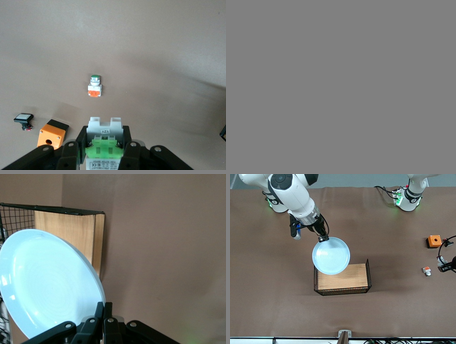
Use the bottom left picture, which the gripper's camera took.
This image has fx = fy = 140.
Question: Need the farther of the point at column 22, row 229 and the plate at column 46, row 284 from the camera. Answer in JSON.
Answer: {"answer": "point at column 22, row 229"}

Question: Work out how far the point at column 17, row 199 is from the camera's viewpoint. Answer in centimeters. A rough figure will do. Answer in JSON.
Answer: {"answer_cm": 48}

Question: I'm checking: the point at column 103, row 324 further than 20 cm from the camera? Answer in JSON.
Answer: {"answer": false}

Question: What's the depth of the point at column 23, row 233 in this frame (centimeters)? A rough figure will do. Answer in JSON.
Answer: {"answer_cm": 16}

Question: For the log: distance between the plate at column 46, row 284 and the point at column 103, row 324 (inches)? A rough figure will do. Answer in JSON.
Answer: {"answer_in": 5}

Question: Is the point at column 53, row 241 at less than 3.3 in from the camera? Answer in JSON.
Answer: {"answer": false}

